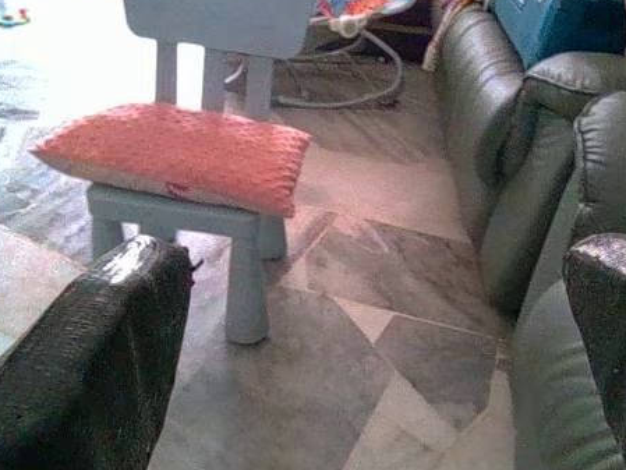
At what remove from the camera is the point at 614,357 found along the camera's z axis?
0.280 feet

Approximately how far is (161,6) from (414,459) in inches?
35.04

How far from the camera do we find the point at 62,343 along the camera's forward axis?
0.067 metres

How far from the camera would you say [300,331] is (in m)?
1.118

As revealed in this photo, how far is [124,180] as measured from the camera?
913 millimetres

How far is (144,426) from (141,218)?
88.9 cm

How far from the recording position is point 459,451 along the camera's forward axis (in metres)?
0.933

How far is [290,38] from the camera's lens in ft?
3.346

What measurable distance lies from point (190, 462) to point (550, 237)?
0.649m

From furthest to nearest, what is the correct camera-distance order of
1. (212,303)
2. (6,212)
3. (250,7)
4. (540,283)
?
1. (6,212)
2. (212,303)
3. (250,7)
4. (540,283)

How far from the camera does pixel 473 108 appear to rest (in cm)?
118.8

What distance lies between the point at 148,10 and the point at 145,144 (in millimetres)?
272

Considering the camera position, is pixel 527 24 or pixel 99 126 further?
pixel 527 24

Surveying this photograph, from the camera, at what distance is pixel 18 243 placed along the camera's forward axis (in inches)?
49.44

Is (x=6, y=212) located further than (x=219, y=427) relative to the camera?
Yes

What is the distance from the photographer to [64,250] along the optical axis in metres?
1.251

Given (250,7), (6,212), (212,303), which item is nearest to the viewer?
(250,7)

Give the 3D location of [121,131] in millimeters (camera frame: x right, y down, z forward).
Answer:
(-316, -171, 955)

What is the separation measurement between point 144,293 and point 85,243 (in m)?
1.288

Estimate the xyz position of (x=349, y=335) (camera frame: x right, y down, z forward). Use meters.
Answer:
(0.072, 0.196, 1.119)

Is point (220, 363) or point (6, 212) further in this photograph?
point (6, 212)

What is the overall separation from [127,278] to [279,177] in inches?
32.69

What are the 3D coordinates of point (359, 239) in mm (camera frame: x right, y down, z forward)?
(112, 10, 1375)
